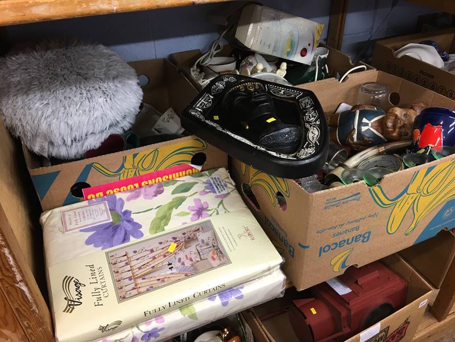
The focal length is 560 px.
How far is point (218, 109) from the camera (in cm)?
106.6
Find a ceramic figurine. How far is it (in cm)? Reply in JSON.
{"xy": [373, 125], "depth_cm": 111.1}
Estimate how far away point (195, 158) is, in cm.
108.9
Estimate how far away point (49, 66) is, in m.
1.01
